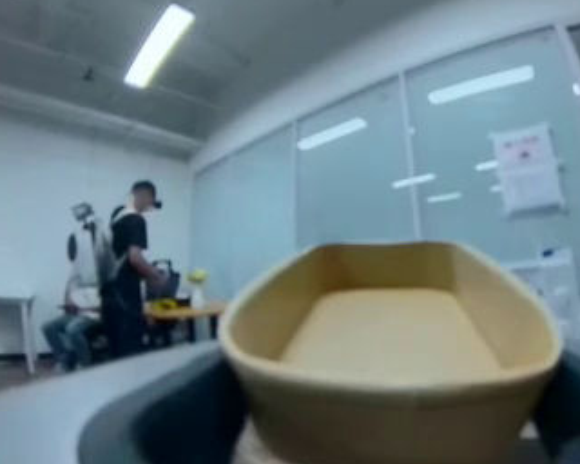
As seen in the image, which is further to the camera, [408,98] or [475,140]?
[408,98]

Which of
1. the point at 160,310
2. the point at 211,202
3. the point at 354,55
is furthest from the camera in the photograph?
the point at 211,202

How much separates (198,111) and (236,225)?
7.094ft

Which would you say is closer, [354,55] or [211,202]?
[354,55]

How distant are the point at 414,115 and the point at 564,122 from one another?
3.017 ft

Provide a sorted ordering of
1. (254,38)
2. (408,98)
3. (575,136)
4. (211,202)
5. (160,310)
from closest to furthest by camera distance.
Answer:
(575,136) < (408,98) < (160,310) < (254,38) < (211,202)

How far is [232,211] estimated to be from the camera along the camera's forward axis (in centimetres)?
300.5

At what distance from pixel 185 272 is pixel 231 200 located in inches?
51.36

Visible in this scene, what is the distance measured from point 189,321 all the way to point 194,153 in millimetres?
2290

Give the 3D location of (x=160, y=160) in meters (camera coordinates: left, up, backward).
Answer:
(1.774, 0.917, -3.715)

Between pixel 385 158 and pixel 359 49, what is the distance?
40.84 inches

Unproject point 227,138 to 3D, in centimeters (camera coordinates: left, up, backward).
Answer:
(76.7, 107.3, -323.8)

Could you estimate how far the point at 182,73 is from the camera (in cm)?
331.7

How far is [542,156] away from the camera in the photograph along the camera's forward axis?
952 millimetres

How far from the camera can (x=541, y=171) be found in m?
0.962

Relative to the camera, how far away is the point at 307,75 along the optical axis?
7.651ft

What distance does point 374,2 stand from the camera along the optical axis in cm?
184.9

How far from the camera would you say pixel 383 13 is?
176.8 cm

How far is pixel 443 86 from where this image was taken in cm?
138.6

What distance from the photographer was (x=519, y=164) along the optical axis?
1.048 m

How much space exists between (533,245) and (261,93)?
286.4 centimetres

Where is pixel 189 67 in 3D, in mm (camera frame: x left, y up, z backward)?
(1372, 1987, -3228)
